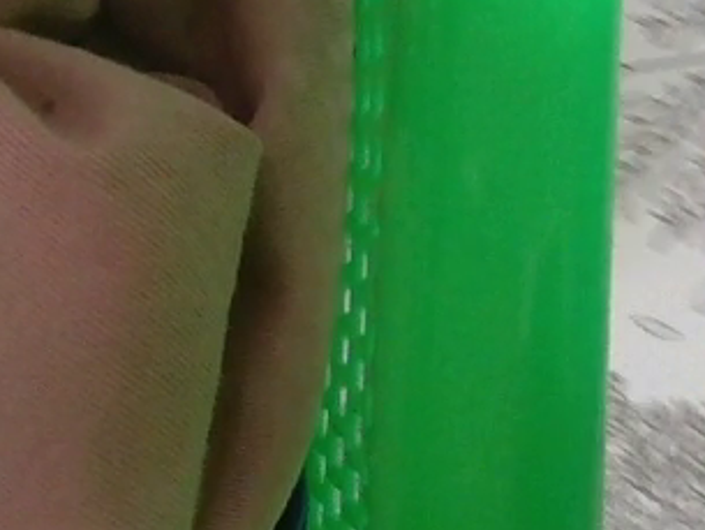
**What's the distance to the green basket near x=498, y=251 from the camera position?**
6.5 centimeters

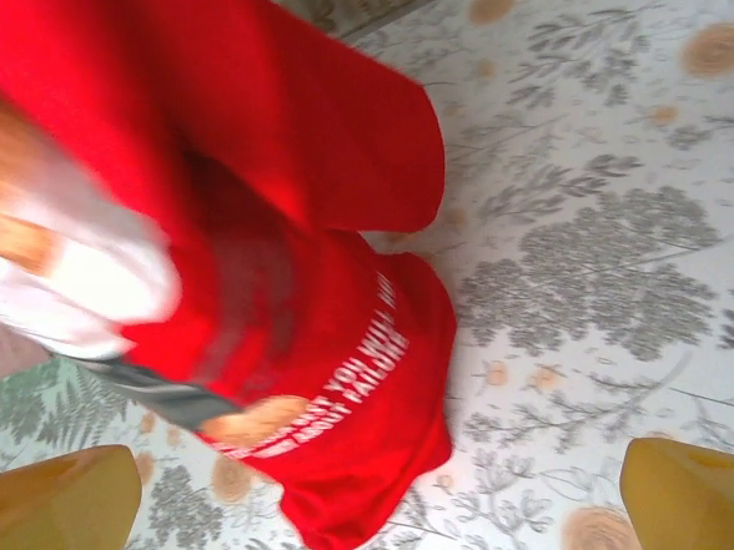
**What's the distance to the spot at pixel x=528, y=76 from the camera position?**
36.5 centimeters

